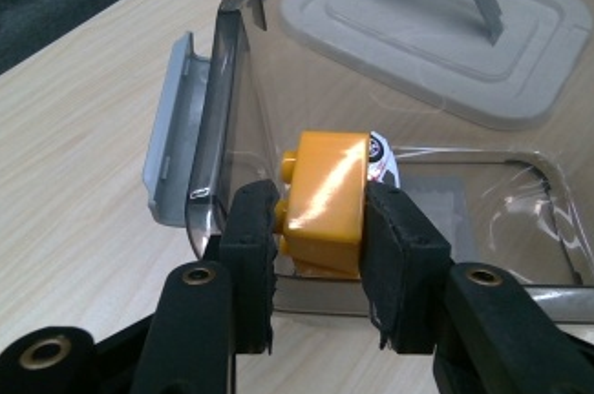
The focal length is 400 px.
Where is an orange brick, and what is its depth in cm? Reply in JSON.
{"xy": [322, 199], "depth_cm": 10.2}
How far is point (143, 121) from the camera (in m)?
0.314
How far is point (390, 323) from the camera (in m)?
0.080
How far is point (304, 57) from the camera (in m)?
0.339
